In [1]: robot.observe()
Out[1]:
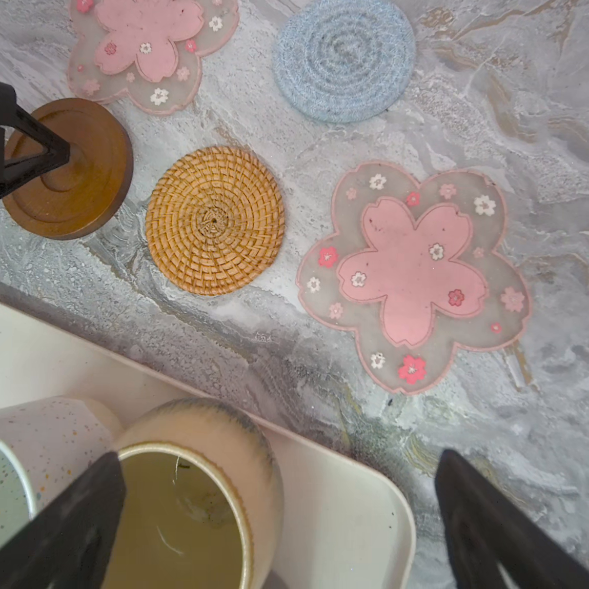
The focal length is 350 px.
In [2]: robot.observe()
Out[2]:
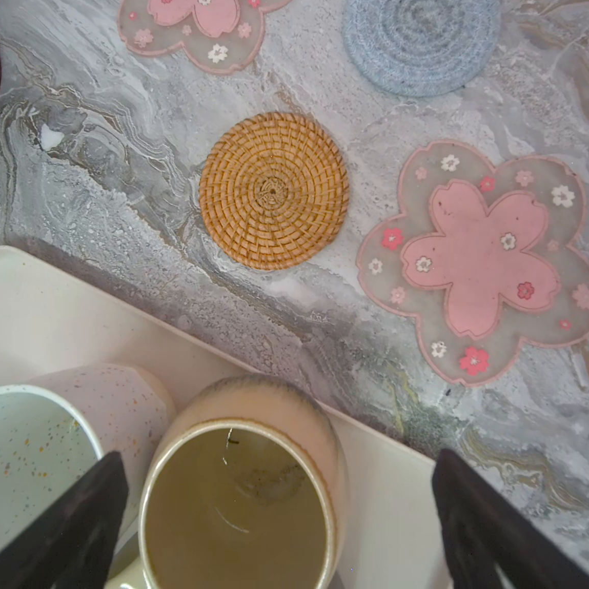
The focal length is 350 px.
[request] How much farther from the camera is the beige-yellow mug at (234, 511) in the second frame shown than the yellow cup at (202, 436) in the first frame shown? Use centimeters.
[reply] 3.9 cm
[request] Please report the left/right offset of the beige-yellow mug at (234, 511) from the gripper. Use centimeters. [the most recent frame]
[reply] Left: 2.3 cm
